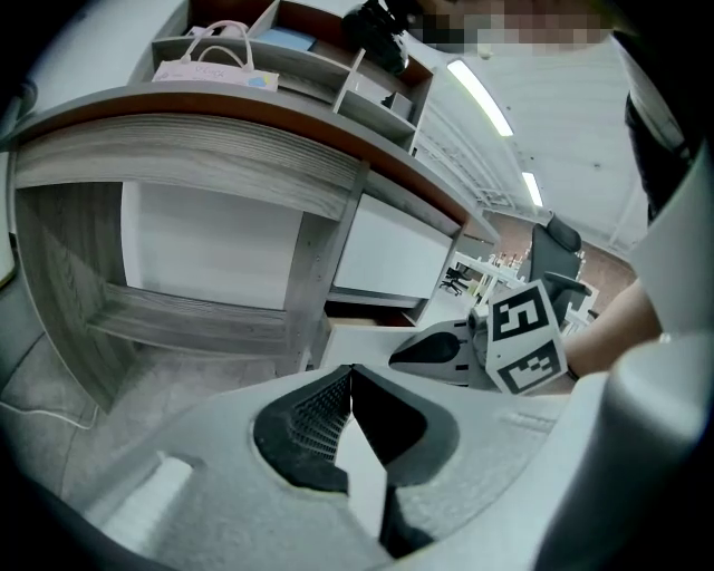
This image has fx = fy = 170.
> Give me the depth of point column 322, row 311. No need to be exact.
10 in
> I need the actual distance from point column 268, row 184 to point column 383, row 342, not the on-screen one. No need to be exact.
9 in
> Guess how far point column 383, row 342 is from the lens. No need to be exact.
9 in
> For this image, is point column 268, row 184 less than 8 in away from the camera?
yep
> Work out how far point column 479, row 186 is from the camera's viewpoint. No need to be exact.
131 in
